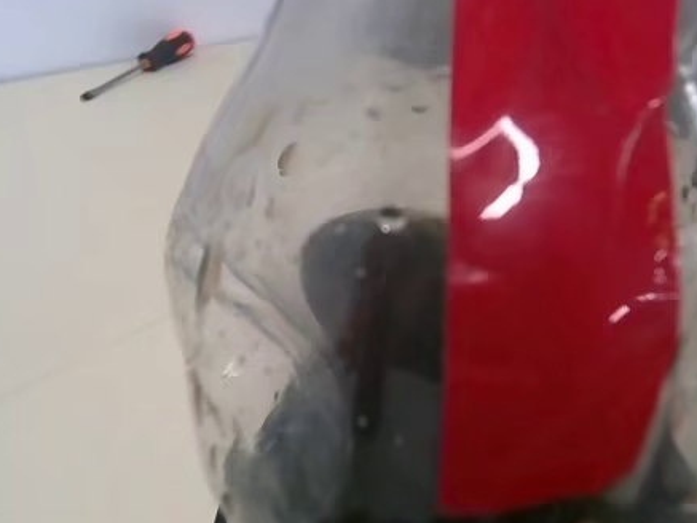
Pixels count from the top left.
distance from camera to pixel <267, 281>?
6.7 inches

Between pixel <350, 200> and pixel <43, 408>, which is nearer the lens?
pixel <350, 200>

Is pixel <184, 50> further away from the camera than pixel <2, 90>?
yes

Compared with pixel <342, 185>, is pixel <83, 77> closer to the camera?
no

